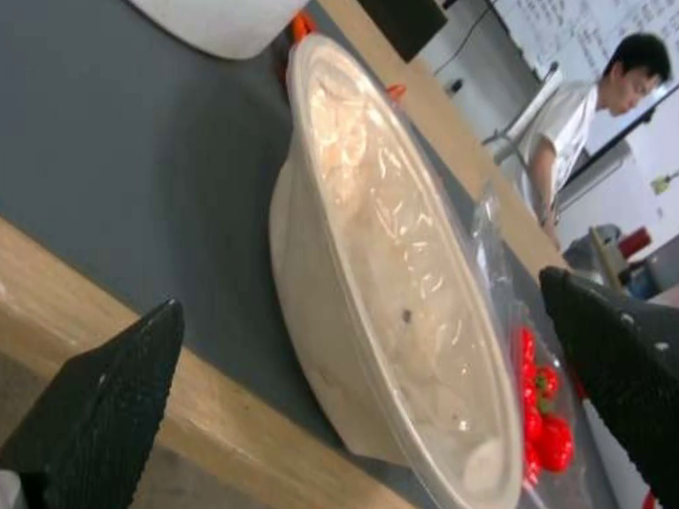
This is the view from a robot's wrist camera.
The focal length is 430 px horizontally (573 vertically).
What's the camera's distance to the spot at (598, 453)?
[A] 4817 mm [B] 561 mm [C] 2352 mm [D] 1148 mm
[B] 561 mm
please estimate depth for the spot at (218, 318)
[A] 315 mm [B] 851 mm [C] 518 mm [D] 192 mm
[D] 192 mm
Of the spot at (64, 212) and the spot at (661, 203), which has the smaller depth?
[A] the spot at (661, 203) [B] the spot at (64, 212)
[B] the spot at (64, 212)
